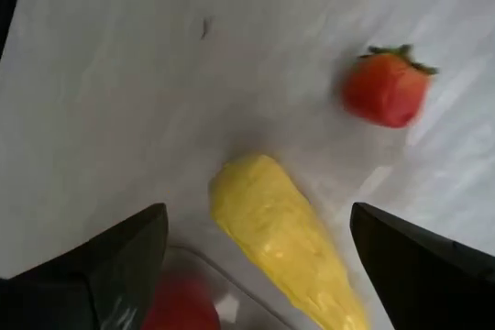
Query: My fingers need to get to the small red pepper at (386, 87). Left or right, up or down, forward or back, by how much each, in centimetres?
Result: right by 4.8, up by 4.5, forward by 1.9
